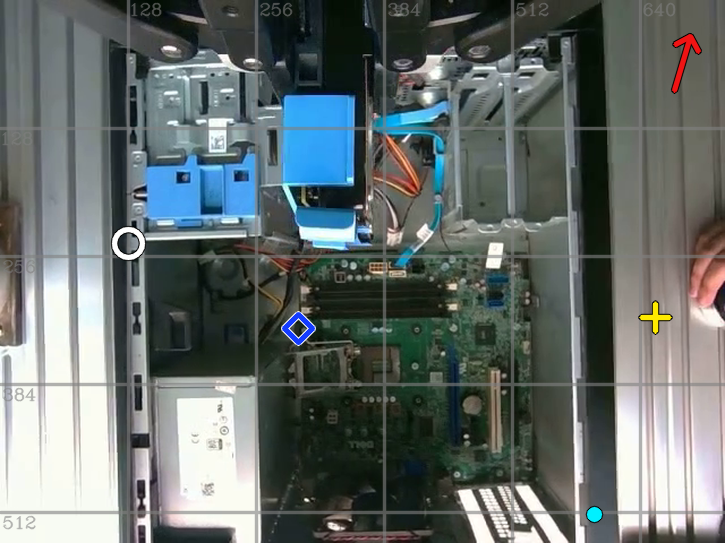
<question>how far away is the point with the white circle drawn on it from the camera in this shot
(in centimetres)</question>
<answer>about 32.8 cm</answer>
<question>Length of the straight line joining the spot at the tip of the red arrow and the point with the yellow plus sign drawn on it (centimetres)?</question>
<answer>about 31.1 cm</answer>
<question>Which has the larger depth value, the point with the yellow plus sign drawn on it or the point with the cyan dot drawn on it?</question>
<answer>the point with the yellow plus sign drawn on it</answer>
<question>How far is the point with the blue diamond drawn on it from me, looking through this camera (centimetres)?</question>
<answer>about 47.9 cm</answer>
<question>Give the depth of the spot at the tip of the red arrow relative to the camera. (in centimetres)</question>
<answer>about 48.6 cm</answer>
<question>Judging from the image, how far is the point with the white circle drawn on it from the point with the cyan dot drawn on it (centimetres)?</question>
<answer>about 38.9 cm</answer>
